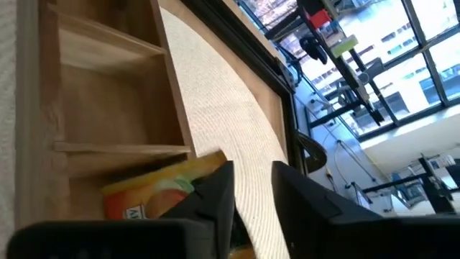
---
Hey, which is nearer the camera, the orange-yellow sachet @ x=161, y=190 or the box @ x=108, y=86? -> orange-yellow sachet
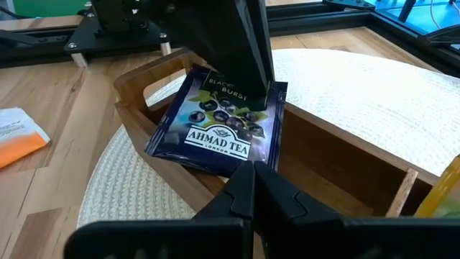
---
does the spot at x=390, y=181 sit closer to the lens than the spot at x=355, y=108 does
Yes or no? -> Yes
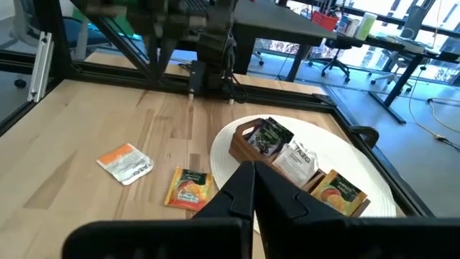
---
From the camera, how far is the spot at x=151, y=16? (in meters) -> 0.28
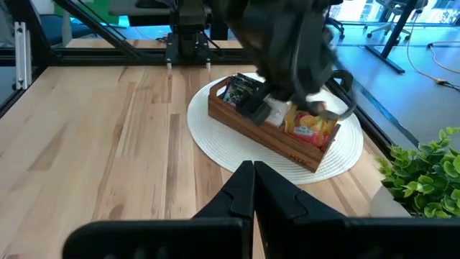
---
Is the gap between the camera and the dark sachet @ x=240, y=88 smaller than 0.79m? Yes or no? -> Yes
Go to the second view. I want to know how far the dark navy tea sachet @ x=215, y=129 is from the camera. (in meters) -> 0.13
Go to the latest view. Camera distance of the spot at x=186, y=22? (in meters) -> 0.57
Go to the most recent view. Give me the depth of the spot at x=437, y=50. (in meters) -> 3.18
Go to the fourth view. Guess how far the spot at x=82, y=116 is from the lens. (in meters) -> 0.46
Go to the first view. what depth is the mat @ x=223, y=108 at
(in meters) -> 0.29
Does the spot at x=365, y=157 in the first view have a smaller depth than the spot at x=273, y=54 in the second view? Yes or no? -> No
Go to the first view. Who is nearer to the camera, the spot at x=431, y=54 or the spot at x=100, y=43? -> spot at x=100, y=43
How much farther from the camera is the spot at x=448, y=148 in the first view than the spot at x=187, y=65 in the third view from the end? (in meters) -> 3.70
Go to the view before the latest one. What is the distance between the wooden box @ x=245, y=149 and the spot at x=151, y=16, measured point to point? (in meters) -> 0.26
